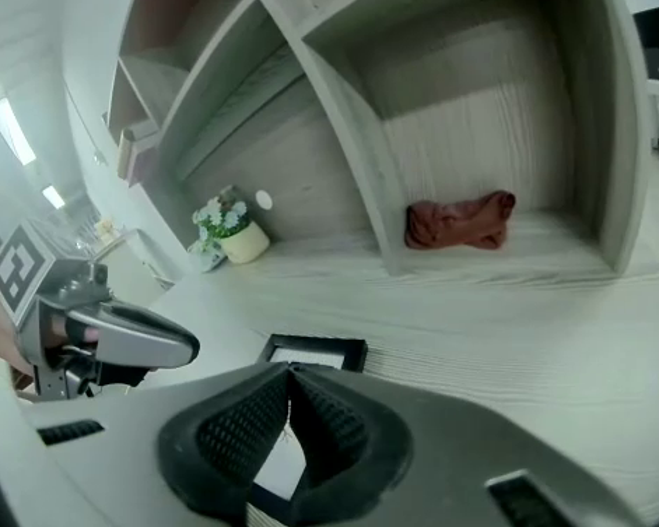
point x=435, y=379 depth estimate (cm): 15.0
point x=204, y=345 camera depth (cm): 28.8
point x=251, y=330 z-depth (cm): 28.1
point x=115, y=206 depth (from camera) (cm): 140.0
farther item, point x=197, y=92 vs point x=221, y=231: point x=221, y=231
